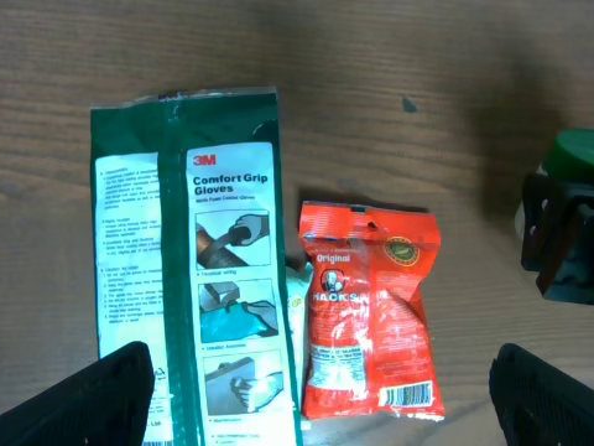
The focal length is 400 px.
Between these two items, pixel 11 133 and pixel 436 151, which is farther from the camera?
pixel 436 151

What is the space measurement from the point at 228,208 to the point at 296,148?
0.282ft

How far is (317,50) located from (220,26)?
0.081 meters

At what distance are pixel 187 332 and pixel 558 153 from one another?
0.281 m

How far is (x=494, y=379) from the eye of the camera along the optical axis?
92mm

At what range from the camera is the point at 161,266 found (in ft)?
0.908

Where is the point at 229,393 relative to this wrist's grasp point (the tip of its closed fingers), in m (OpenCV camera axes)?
(-0.048, 0.078, 0.170)

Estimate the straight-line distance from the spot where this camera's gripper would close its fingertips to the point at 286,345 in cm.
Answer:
18.1

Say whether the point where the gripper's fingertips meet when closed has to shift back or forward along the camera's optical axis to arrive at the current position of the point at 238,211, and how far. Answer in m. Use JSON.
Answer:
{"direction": "forward", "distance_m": 0.182}

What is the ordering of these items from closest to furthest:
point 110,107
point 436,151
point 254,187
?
point 254,187 → point 110,107 → point 436,151

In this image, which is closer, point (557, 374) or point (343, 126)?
point (557, 374)

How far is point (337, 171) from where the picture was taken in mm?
332

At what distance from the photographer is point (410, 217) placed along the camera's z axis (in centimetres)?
31.9

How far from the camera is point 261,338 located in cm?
26.7

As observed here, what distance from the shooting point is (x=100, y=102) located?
0.310 metres

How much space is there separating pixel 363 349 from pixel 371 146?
6.48 inches

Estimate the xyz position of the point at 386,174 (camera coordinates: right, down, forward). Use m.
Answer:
(0.076, -0.041, 0.338)

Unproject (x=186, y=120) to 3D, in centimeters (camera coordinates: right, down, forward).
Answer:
(-7.9, -7.3, 29.4)

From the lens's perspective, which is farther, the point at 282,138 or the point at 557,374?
the point at 282,138

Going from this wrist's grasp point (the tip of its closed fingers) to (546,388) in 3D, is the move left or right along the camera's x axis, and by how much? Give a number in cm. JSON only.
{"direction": "right", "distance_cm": 4.1}

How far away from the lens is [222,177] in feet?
0.922

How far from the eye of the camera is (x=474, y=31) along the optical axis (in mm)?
363

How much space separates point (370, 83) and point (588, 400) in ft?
1.042

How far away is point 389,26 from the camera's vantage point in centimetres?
35.1

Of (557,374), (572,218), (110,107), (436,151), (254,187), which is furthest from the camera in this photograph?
(436,151)

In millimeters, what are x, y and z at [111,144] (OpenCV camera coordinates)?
(-134, -57, 299)

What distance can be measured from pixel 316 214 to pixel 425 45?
0.191 m
